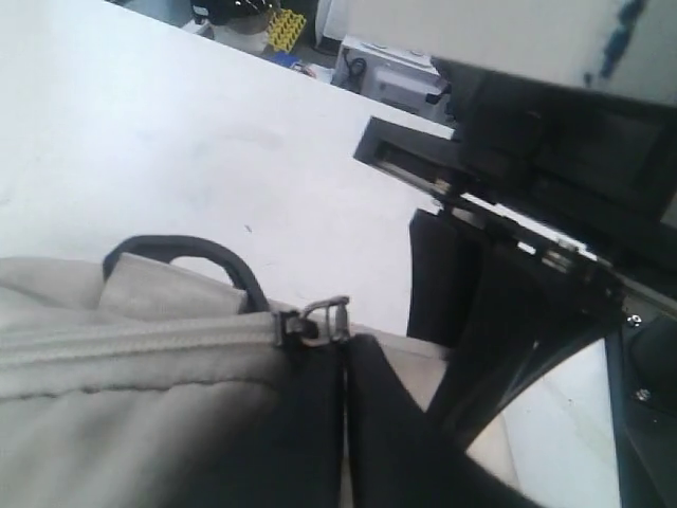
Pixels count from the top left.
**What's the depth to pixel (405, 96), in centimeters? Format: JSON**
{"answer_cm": 184.2}

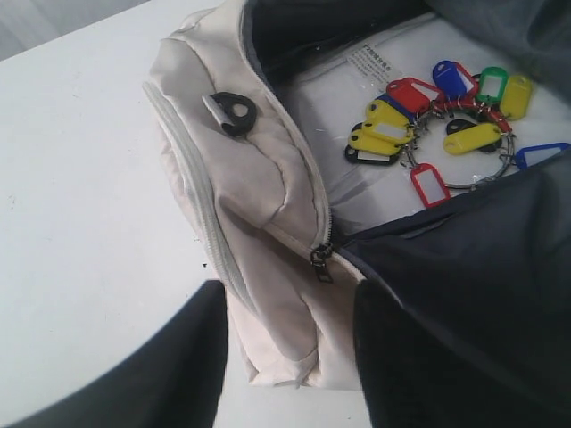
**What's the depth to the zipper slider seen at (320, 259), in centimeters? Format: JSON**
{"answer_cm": 28.1}

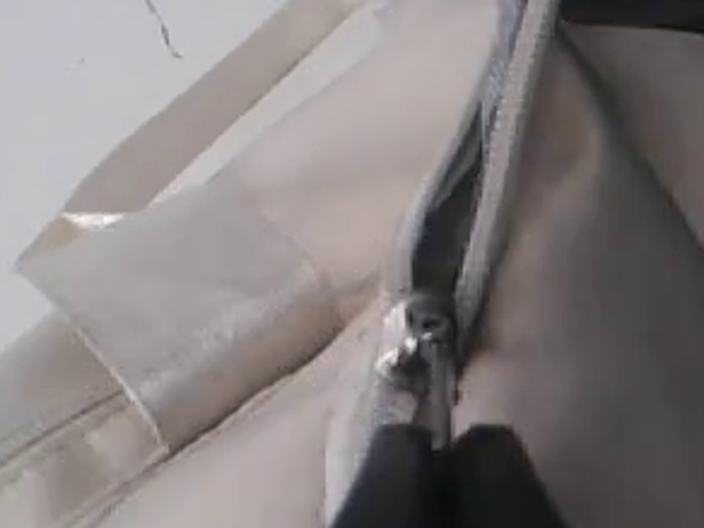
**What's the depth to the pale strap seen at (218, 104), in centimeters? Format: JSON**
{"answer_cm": 44.4}

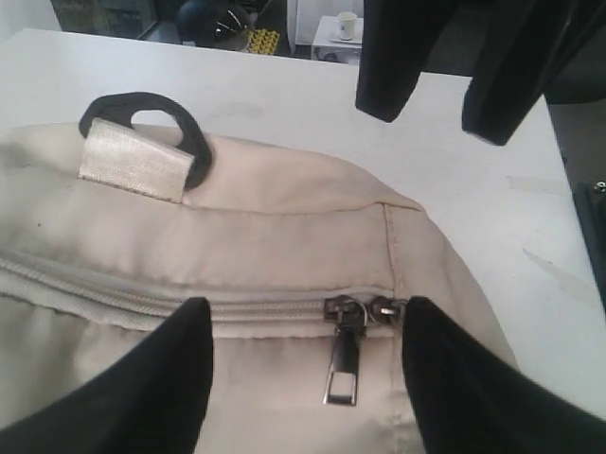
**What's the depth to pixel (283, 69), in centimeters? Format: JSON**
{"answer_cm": 63.5}

